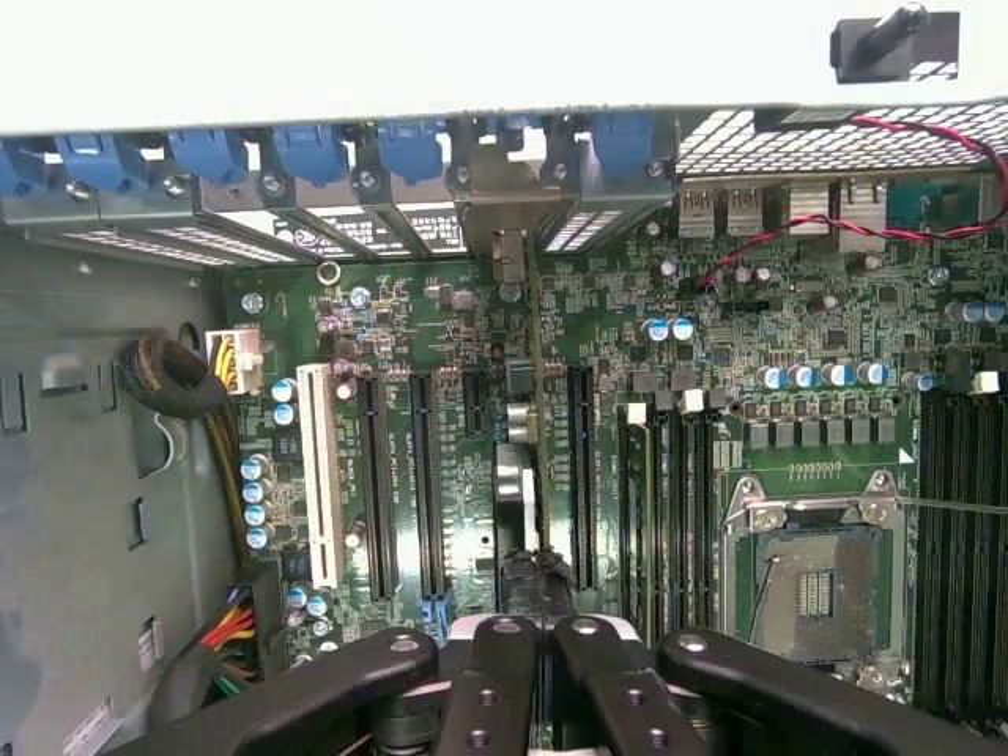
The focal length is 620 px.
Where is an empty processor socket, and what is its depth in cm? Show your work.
Position in the image: (813, 586)
Endpoints: (765, 593), (875, 595)
Span in pixels = sqrt((875 - 765)**2 + (595 - 593)**2) = 110 px
Actual span ~ 4.7 cm
Distance from the camera = focal length * actual span / span in pixels = 620 * 4.7 / 110 = 26.5 cm
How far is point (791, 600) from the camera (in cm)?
25.4
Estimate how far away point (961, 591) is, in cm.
25.5
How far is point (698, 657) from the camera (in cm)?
9.8
